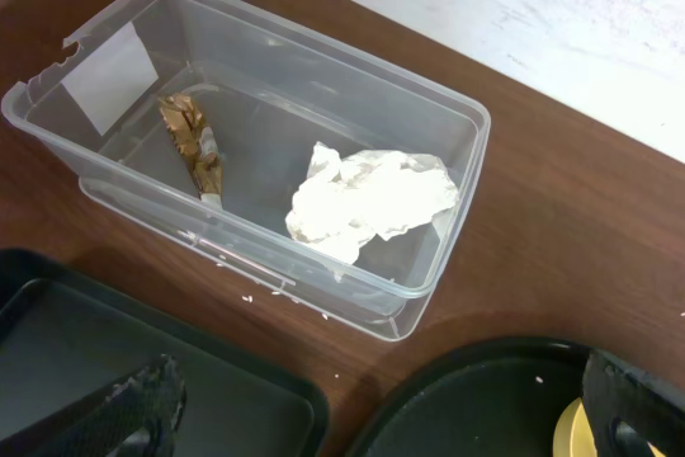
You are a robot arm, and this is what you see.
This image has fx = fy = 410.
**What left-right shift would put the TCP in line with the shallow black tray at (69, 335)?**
It's 240 mm to the left.

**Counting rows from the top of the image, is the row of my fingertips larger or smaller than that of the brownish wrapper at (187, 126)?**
The row number is larger for the fingertips.

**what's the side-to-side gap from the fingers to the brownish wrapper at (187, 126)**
Looks like 188 mm to the left.

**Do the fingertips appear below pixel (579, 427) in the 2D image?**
No.

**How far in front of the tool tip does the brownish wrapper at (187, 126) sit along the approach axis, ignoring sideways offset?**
Roughly 318 mm.

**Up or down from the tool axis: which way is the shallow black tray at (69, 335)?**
It's down.

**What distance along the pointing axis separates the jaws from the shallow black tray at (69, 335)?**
Approximately 170 mm.

